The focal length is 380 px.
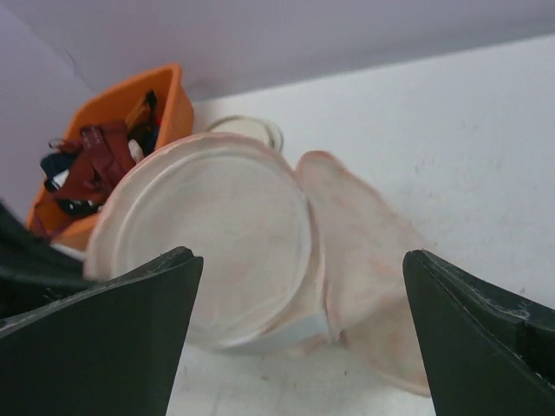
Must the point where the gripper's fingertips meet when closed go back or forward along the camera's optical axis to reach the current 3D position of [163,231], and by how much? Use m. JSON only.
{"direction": "forward", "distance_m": 0.118}

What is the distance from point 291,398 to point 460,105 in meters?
0.471

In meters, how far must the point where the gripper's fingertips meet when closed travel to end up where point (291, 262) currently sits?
0.147

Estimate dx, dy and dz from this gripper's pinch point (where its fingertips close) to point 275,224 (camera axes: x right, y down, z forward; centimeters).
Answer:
(-1.0, -0.6, 13.8)

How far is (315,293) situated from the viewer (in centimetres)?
30.2

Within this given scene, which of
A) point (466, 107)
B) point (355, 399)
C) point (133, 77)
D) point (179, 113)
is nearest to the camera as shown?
point (355, 399)

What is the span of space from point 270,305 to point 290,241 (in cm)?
5.2

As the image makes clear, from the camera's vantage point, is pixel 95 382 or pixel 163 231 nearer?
pixel 95 382

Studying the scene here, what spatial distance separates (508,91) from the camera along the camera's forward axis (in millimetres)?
522

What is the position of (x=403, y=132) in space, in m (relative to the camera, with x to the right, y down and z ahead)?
(0.196, -0.117, 0.568)

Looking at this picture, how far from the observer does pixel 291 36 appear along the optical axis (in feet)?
2.298

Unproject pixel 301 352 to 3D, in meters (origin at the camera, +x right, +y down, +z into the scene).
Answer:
(0.030, 0.174, 0.451)

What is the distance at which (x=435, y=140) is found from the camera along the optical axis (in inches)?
20.96

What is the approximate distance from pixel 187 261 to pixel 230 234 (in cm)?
14.0

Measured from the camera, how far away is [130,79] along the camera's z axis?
2.716 ft

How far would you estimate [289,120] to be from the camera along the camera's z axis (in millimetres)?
702

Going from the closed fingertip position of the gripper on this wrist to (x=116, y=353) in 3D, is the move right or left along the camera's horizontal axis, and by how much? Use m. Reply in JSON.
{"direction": "left", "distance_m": 0.046}

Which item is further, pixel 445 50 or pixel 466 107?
pixel 445 50

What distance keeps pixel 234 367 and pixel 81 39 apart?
0.771m

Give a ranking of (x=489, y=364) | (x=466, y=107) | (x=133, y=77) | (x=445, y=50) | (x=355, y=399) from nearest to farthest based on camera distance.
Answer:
(x=489, y=364)
(x=355, y=399)
(x=466, y=107)
(x=445, y=50)
(x=133, y=77)

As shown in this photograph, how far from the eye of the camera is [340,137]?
62.1 cm

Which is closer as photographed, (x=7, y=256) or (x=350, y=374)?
(x=7, y=256)

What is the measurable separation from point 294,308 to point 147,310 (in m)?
0.204

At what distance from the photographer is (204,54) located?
793 mm

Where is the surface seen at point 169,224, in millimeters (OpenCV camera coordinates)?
(-74, 11, 267)

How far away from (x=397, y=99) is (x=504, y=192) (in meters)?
0.246

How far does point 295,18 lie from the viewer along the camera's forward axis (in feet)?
2.190
